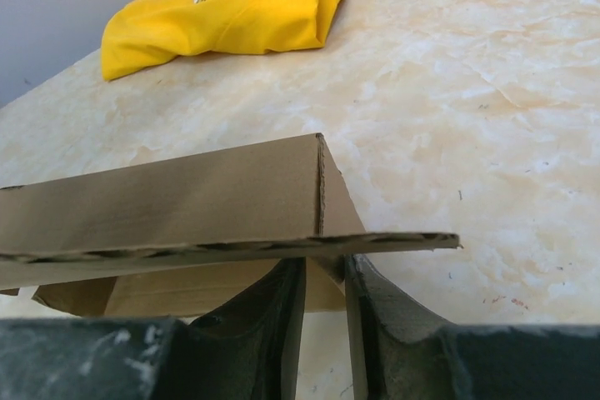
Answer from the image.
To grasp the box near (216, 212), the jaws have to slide left.
